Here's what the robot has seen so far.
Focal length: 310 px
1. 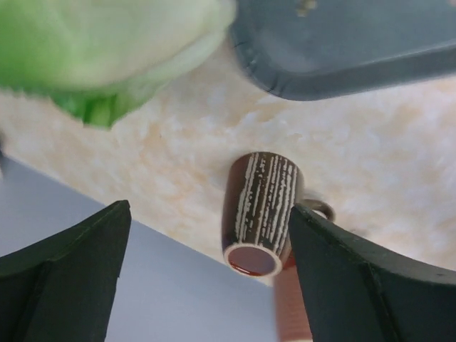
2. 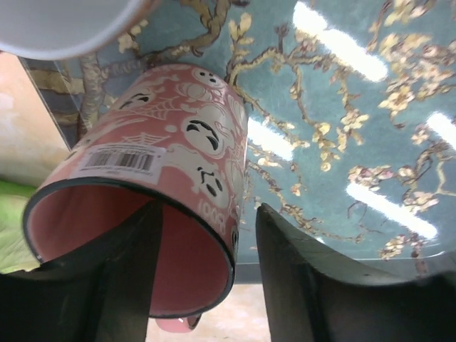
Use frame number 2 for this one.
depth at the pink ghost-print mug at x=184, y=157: 115 millimetres
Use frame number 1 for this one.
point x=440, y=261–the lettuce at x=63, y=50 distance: 354 millimetres
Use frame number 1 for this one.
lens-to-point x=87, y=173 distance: 329 millimetres
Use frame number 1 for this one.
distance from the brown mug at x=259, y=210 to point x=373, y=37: 129 millimetres
